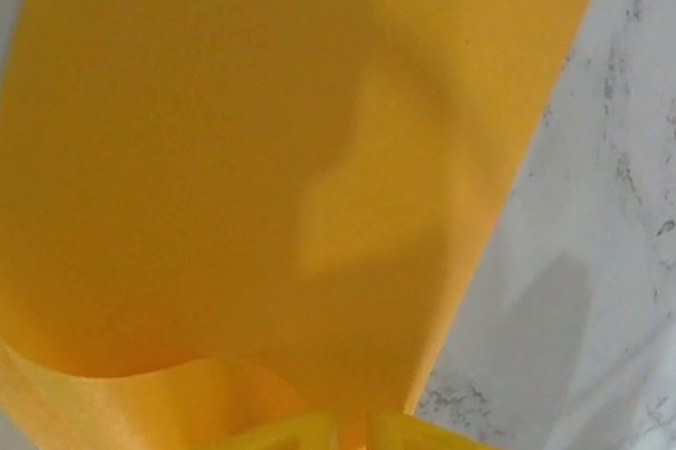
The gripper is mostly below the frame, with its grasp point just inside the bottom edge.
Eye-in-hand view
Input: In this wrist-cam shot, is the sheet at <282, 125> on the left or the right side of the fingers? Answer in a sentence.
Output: To line up with the sheet at <282, 125>, the gripper must shift left.
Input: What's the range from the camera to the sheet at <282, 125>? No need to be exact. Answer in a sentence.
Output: The sheet at <282, 125> appears at a camera distance of 94 millimeters.
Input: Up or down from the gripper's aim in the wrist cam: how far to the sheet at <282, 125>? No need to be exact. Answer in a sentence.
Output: For the arm to point straight at the sheet at <282, 125>, its up/down shift in the gripper's own frame is 41 millimeters up.
